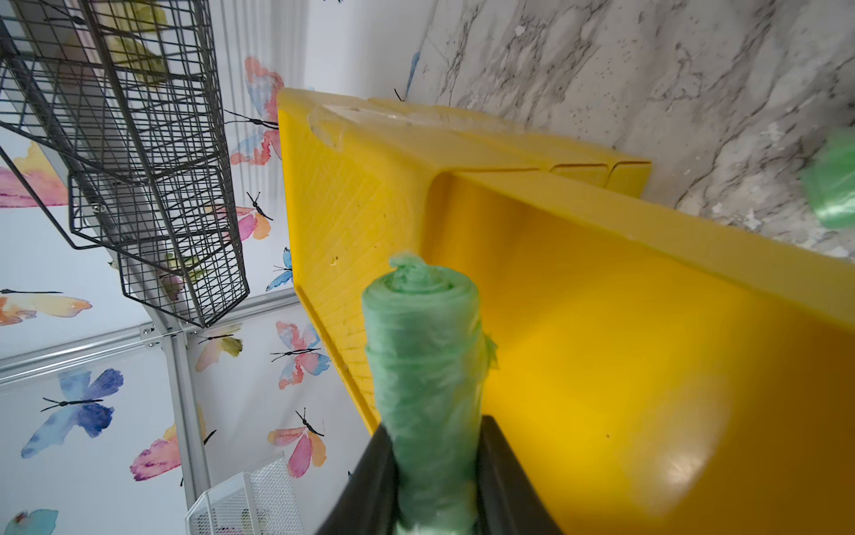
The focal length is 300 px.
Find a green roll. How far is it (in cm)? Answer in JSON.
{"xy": [424, 353], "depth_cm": 7.9}
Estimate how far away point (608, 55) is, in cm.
24.7
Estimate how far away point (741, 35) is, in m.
0.189
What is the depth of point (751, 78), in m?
0.189
